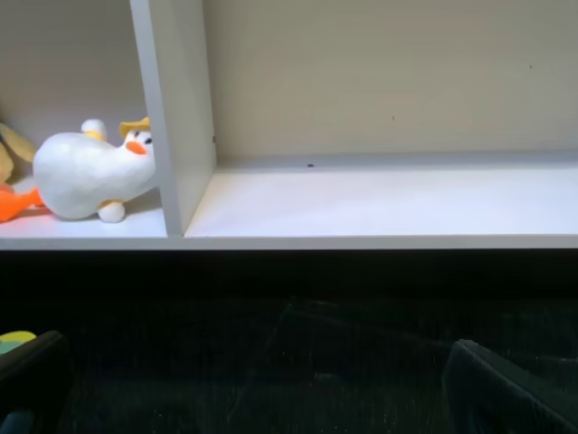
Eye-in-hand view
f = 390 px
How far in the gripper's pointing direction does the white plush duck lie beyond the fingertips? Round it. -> 24cm
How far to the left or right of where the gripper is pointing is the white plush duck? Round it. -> 17cm left
